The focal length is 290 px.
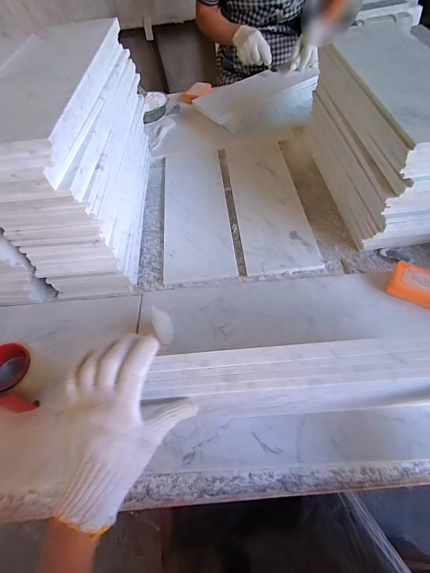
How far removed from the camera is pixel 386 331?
48.5cm

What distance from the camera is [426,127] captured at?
402 mm

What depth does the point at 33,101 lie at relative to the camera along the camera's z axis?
39.5 cm

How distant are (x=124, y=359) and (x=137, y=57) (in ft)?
6.31

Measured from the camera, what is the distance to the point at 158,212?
0.72 meters

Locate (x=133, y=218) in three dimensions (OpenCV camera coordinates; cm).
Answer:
(-17.6, -14.7, 62.5)

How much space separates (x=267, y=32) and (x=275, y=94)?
0.35m

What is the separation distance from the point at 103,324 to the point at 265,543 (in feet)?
1.43

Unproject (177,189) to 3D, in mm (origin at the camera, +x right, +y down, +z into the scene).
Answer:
(-98, -250, 746)

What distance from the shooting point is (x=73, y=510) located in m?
0.24

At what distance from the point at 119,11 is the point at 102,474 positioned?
6.504ft

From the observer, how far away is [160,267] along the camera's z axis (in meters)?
0.62

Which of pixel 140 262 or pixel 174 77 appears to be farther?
pixel 174 77

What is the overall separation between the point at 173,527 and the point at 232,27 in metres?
1.49

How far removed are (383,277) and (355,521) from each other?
0.40 m

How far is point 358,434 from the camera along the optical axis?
405mm

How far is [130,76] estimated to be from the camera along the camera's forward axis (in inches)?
24.19

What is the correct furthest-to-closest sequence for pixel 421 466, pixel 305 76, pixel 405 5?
pixel 405 5 > pixel 305 76 > pixel 421 466

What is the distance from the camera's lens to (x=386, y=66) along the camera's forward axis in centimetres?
50.8

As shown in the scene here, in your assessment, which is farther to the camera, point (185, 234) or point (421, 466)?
point (185, 234)

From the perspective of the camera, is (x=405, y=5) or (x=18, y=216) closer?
(x=18, y=216)

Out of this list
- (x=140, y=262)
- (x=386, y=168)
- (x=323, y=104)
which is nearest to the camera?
(x=386, y=168)

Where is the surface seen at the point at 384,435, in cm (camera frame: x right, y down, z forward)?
(23.6, 20.7, 40.0)
